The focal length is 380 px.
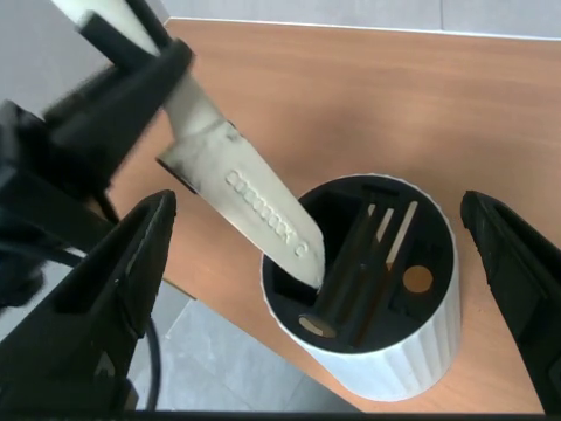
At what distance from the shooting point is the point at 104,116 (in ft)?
0.58

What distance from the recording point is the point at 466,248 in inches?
17.93

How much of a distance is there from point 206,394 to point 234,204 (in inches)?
53.71

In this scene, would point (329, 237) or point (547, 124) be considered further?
point (547, 124)

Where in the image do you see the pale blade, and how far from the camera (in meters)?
[254,200], 0.239 meters

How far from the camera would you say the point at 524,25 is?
0.59 metres

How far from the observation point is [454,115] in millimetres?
582

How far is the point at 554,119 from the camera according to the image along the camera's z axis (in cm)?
51.2

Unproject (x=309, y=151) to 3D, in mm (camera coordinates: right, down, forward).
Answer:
(48, -101, 651)

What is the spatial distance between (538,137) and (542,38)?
0.20m

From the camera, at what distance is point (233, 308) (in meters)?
0.54

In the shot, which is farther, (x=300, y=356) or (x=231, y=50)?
(x=231, y=50)

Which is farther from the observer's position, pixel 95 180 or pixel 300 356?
pixel 300 356

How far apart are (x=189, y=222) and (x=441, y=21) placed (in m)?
0.57

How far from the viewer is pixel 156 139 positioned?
0.84 m

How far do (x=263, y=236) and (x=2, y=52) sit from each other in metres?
0.94

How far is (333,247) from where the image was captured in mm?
305

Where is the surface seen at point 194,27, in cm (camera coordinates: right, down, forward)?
(-24.5, -52.1, 108.9)

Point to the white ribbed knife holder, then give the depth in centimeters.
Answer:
[375,339], 25.0 centimeters
